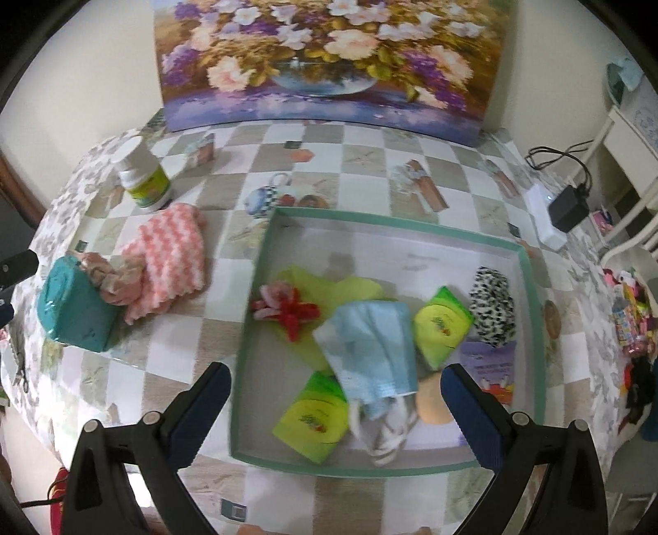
(1) Depth of the green packets located at (x=442, y=326) from the viewer in cm?
Solution: Depth: 20.4 cm.
(2) I'd like to know the distance between the green packets located at (x=442, y=326) and pixel (x=309, y=106). Answer in cm.
Solution: The distance is about 39.0 cm.
(3) Work out how far pixel (x=238, y=130) is from the camera's viewpoint. Answer in cm.
Solution: 34.8 cm or so.
(4) I want the one farther from the camera, pixel (x=418, y=408) or pixel (x=417, y=158).
Solution: Pixel (x=417, y=158) lies farther out.
(5) Depth reading at pixel (x=411, y=370) in cm?
Solution: Estimated at 17.7 cm.
(6) the camera and pixel (x=309, y=106) less than 10 cm apart? True or false?
Solution: false
(7) Tell me the distance from the viewpoint to pixel (x=401, y=423). Answer in cm.
Solution: Its depth is about 19.5 cm.
